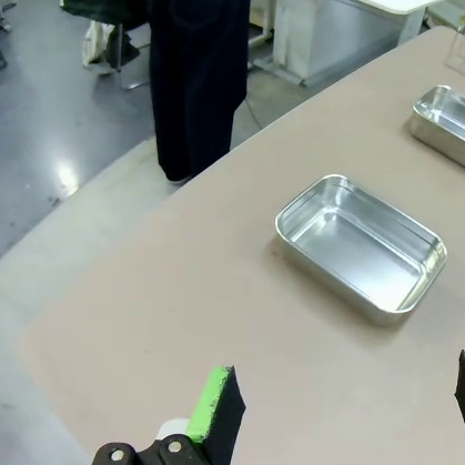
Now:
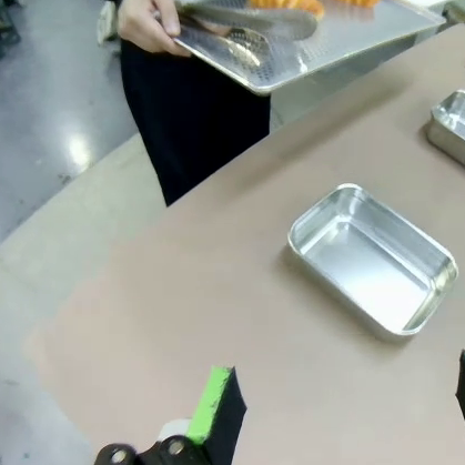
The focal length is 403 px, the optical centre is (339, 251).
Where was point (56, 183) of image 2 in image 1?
[45, 206]
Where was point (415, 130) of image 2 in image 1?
[398, 125]
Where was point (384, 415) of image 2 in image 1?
[382, 400]
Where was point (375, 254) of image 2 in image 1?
[364, 242]
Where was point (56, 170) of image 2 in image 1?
[45, 193]
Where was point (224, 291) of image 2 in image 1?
[214, 283]
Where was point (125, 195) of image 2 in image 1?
[115, 215]
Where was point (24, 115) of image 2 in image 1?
[13, 139]
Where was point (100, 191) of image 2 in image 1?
[90, 211]
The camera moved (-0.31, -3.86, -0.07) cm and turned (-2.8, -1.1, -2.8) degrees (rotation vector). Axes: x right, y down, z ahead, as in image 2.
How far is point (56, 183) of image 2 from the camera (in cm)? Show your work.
In image 1: (45, 206)
Lens distortion: too large to triangulate
Estimated depth: about 153.1 cm
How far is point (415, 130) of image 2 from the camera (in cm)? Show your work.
In image 1: (398, 125)
Lens distortion: too large to triangulate
Estimated depth: about 66.1 cm
